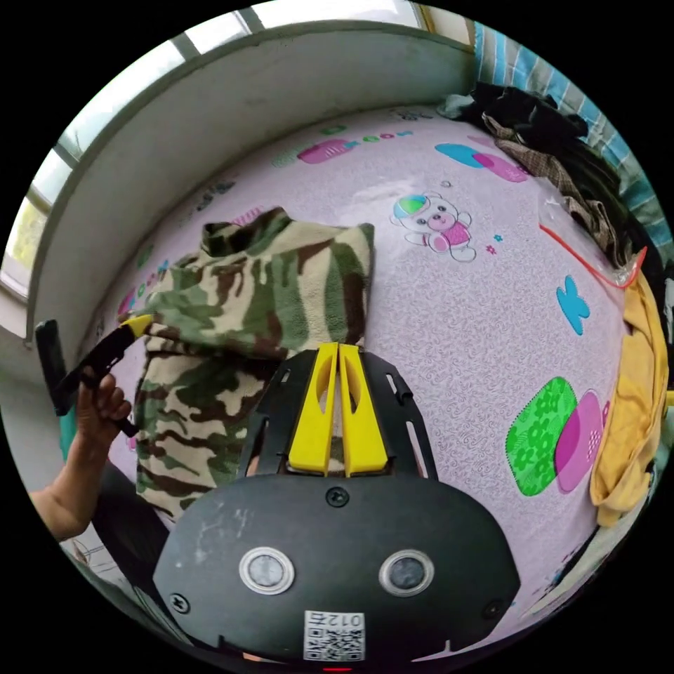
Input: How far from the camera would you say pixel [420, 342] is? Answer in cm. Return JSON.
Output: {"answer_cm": 23.4}
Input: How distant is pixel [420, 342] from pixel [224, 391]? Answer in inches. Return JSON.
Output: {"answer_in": 11.3}
